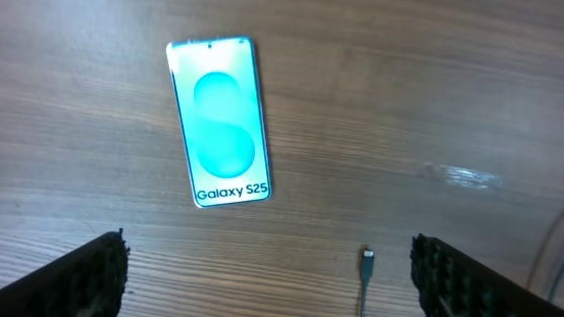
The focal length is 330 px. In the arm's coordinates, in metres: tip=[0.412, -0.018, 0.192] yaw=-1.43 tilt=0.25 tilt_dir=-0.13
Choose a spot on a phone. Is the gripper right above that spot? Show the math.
Phone: at (212, 63)
Going straight down, the gripper lands at: (259, 124)
Gap right in the picture ≈ -0.038 m
Gap up in the picture ≈ 0.051 m
Picture right, in the arm's axes = (cos(yaw), sin(yaw)) = (cos(-1.43), sin(-1.43)) = (0.140, -0.990)
Picture up, in the arm's axes = (-sin(yaw), cos(yaw)) = (0.990, 0.140)
Move = gap right · picture right + gap up · picture up = -0.038 · (0.140, -0.990) + 0.051 · (0.990, 0.140) = (0.045, 0.045) m
Goal = tip + move = (0.412, -0.018) + (0.045, 0.045) = (0.457, 0.027) m
Distance to move = √(0.045² + 0.045²) = 0.064 m
Lined up (within 0.02 m)? 0.064 ≥ 0.02, so no
